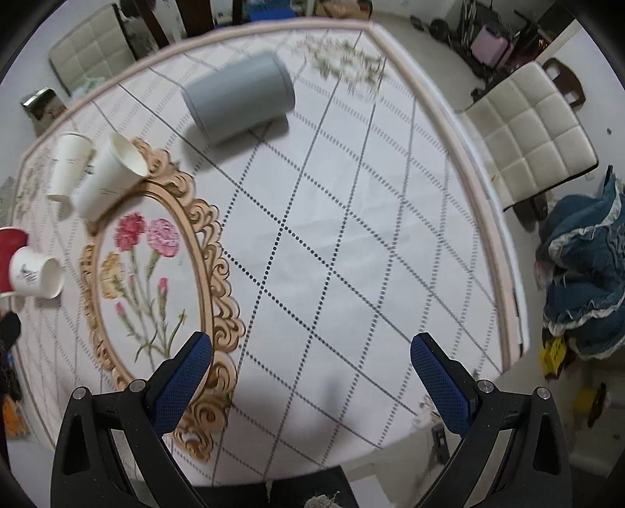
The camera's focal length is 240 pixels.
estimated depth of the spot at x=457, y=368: 76 mm
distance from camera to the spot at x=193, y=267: 216 mm
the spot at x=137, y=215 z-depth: 216 mm
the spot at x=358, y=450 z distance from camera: 207 mm
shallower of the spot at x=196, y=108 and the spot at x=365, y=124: The spot at x=196, y=108
